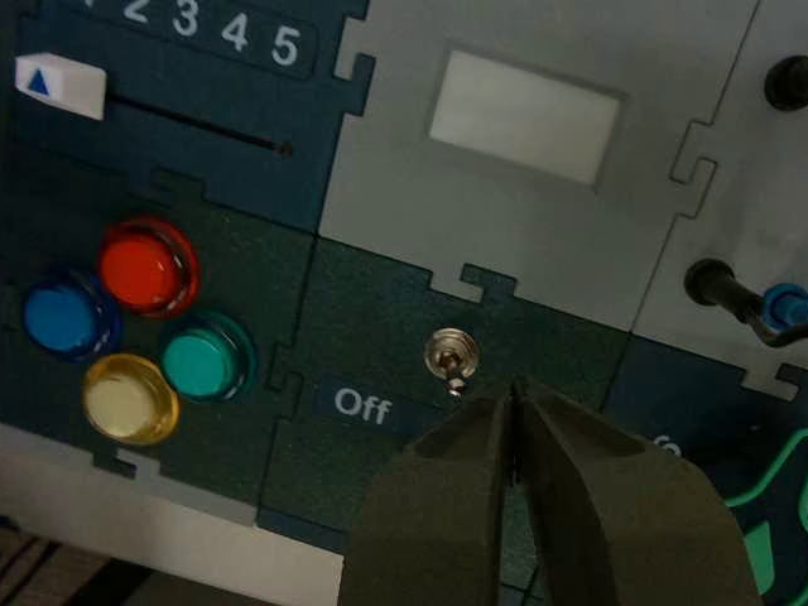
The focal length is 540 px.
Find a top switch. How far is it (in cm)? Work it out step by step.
Pixel: (65, 82)
Opposite edges: (53, 106), (68, 59)
Size in pixels = sqrt((68 - 53)^2 + (106 - 59)^2) = 49 px
True size ≈ 1.4 cm
Distance = focal length * true size / size in pixels = 540 * 1.4 / 49 = 15.4 cm
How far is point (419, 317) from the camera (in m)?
0.172
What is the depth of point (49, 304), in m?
0.174
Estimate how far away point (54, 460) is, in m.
0.198
